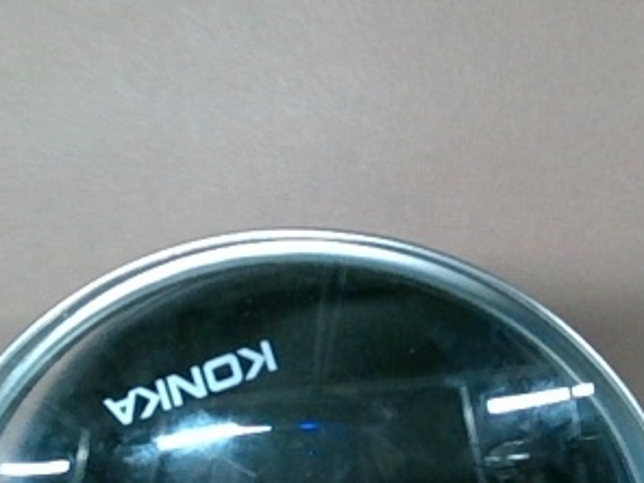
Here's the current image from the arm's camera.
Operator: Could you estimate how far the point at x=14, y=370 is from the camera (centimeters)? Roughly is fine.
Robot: 18cm
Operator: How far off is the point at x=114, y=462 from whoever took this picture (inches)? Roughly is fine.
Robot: 7in
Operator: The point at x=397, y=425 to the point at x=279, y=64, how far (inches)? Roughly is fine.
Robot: 6in
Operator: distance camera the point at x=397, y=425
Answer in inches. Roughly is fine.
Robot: 7in
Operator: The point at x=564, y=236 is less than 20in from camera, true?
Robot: Yes
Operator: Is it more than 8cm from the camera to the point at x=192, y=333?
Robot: Yes
